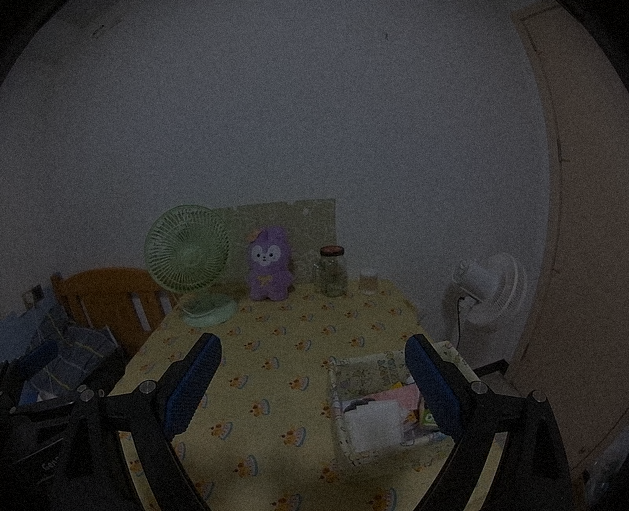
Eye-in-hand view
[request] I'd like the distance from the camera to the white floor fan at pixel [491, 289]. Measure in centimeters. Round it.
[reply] Around 64 centimeters.
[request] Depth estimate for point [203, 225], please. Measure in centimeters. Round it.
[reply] Point [203, 225] sits about 50 centimeters away.
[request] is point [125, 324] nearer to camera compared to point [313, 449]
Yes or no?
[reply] No.
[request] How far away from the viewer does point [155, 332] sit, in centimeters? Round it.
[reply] Somewhere near 56 centimeters.
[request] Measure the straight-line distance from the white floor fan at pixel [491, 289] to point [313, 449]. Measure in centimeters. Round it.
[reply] Straight line: 72 centimeters.
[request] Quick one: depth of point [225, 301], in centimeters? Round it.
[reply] Around 69 centimeters.
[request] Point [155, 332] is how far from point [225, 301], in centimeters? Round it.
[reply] approx 23 centimeters
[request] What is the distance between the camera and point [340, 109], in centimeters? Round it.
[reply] The depth is 63 centimeters.
